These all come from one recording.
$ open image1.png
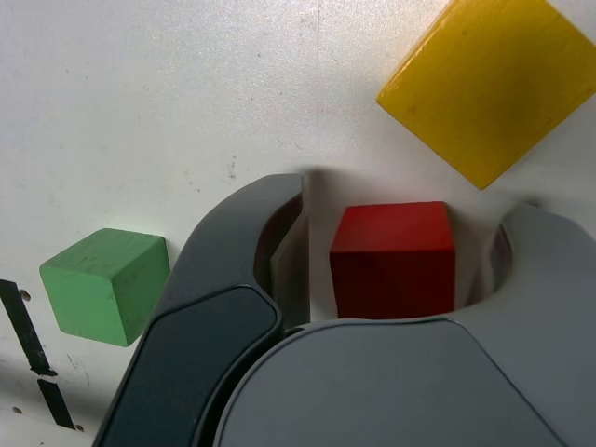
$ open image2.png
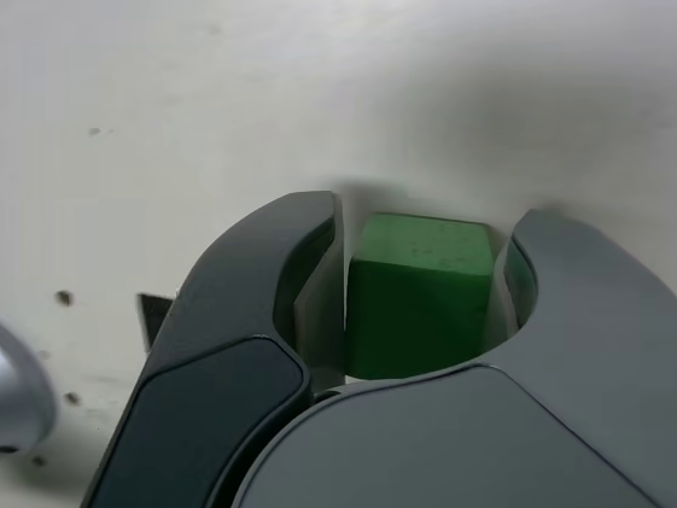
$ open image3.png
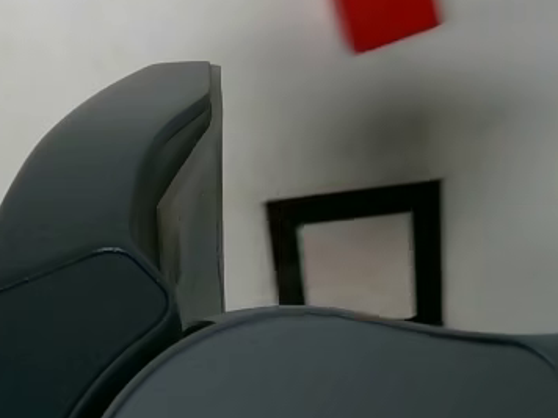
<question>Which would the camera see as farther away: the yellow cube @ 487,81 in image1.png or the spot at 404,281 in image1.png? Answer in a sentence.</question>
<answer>Of the yellow cube @ 487,81 in image1.png and the spot at 404,281 in image1.png, the camera is farther from the spot at 404,281 in image1.png.</answer>
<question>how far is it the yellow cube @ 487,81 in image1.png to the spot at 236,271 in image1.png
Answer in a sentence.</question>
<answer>The real-world distance between the yellow cube @ 487,81 in image1.png and the spot at 236,271 in image1.png is approximately 7.6 centimetres.</answer>
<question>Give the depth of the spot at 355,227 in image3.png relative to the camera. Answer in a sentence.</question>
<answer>From the lens, the spot at 355,227 in image3.png is about 35.0 centimetres away.</answer>
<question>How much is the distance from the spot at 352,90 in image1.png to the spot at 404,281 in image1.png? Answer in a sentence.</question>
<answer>The real-world distance between the spot at 352,90 in image1.png and the spot at 404,281 in image1.png is approximately 6.9 centimetres.</answer>
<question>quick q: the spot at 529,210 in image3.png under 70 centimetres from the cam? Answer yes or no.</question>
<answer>Yes.</answer>
